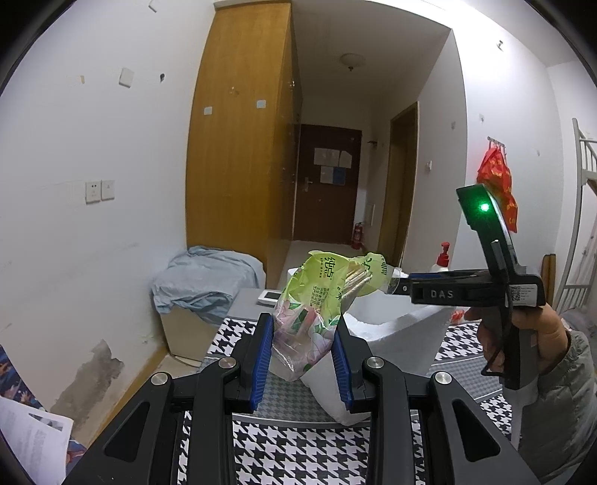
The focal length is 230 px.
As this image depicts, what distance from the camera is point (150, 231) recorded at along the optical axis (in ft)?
3.430

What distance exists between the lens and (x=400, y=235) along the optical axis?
8.066 feet

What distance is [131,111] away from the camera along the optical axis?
2.202 ft

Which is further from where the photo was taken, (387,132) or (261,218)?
(387,132)

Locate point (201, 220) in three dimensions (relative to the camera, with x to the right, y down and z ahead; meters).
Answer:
(-0.674, -0.263, 1.447)

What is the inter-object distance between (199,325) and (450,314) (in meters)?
1.137

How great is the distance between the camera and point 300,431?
9.18 inches

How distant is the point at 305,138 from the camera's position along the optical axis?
3.551 m

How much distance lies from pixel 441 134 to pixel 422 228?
33.61 inches

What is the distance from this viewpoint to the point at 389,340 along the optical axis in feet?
0.634

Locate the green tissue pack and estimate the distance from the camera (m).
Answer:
(317, 294), 0.120 m

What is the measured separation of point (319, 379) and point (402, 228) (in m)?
2.444

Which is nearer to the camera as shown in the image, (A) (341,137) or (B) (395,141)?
(B) (395,141)

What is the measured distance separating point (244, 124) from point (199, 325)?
1.209m

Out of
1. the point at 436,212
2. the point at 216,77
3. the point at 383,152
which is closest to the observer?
the point at 216,77

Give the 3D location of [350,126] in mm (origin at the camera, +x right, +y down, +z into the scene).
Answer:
(860, -2294, 3430)

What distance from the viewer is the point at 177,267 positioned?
4.099 feet

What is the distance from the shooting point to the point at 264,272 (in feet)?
5.045
